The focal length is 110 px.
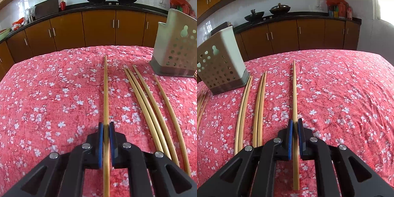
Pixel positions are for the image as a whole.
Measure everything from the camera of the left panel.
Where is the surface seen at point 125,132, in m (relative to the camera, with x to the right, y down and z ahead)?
(0.033, 0.042, 0.123)

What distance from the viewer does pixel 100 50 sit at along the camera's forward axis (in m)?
0.266

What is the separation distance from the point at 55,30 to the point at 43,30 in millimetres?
155

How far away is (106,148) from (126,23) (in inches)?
51.99

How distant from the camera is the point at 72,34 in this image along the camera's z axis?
3.460 feet

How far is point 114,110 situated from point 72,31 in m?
1.235

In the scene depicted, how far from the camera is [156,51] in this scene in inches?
7.10

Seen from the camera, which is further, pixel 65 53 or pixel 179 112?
pixel 65 53

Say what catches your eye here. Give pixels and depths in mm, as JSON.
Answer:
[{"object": "red floral tablecloth", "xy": [38, 100], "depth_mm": 169}, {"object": "perforated holder", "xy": [181, 45], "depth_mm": 130}, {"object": "bamboo chopstick", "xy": [105, 91], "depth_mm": 165}]

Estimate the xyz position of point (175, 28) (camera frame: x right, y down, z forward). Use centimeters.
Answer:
(12.4, -11.7, 10.7)

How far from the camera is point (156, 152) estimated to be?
64 mm

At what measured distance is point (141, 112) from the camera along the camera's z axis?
139mm

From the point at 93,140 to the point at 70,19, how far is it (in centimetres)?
127.3

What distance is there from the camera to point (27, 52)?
111.5 cm

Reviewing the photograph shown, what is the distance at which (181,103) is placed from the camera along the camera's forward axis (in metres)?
0.142

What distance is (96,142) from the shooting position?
84 millimetres

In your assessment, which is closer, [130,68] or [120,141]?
[120,141]

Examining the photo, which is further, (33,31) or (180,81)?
(33,31)
